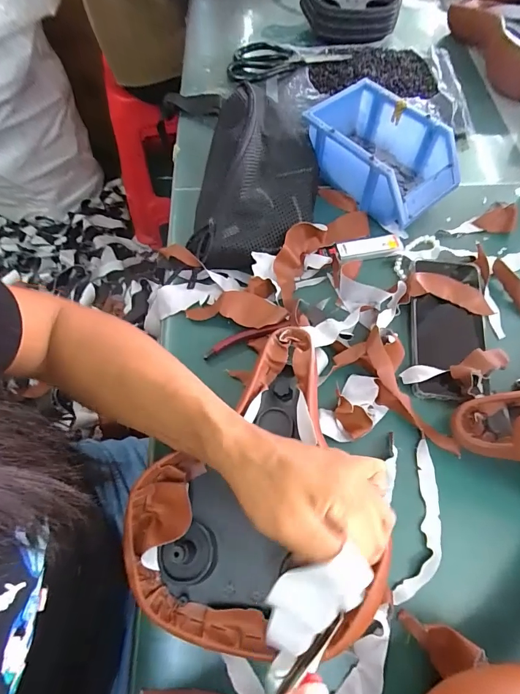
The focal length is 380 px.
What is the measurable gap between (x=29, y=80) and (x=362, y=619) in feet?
4.520

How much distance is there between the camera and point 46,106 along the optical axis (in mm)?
1110

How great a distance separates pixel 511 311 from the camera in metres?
0.435

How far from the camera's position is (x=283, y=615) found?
234 mm

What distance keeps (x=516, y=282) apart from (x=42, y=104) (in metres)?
1.275

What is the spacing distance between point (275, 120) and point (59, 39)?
1042 mm

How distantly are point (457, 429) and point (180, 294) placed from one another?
31.3cm

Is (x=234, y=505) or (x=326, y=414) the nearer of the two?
(x=234, y=505)

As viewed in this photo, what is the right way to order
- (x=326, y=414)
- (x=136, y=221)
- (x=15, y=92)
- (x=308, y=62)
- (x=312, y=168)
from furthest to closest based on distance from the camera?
(x=136, y=221) → (x=15, y=92) → (x=308, y=62) → (x=312, y=168) → (x=326, y=414)

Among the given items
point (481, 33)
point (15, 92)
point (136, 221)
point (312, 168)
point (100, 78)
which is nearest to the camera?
point (312, 168)

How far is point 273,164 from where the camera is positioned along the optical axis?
45.5 cm

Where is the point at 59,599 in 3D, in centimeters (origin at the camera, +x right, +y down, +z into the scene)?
(-24.4, 31.0, 46.7)

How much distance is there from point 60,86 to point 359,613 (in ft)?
4.575

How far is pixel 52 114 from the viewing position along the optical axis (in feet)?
3.707

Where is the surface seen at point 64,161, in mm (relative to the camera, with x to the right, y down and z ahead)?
(-672, -636, 1350)

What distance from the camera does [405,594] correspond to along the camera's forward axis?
29.8cm

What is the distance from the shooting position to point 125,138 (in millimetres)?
1179

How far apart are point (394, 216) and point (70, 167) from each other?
1.307m

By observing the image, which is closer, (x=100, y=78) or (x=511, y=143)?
(x=511, y=143)

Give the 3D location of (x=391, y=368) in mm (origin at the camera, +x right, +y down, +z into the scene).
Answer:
(126, 21, 357)

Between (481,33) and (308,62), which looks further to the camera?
(481,33)

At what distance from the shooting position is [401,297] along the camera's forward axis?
419 millimetres

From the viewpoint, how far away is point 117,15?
88.5 cm
